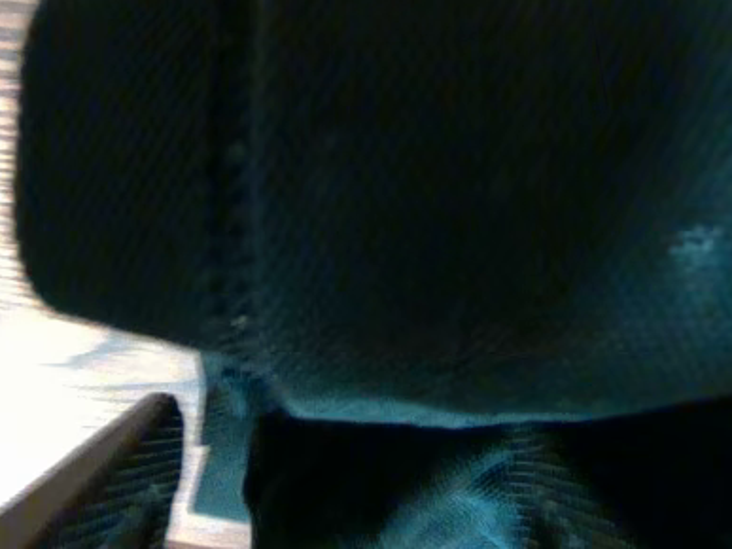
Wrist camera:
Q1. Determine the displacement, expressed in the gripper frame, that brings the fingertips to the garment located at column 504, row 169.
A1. 16 millimetres to the right / 49 millimetres up / 15 millimetres back.

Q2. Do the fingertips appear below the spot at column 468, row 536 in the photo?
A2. No.

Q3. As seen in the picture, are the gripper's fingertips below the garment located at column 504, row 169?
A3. Yes.

